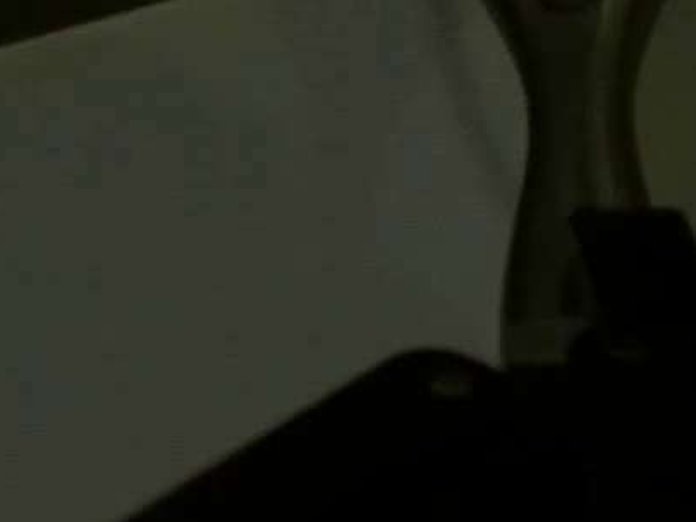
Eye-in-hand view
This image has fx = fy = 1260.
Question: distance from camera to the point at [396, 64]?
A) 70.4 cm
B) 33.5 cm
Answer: B)

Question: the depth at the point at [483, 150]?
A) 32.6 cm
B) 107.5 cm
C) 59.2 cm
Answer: A)

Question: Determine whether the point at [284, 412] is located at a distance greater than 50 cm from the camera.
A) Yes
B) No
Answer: B)

